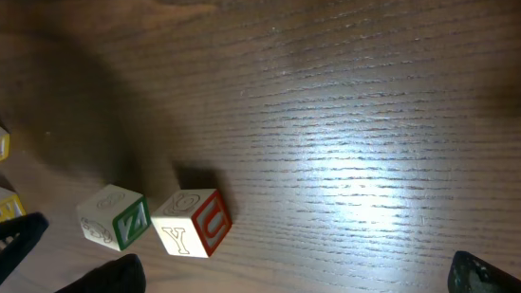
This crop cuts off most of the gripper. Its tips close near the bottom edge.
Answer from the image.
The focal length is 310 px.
* **gripper tip distance to the whitish block at pixel [191, 220] (inches):** 3
* **lateral correction for the blue-and-yellow printed cube at pixel [5, 204]:** left
* **the blue-and-yellow printed cube at pixel [5, 204] z distance from camera (inches):** 11
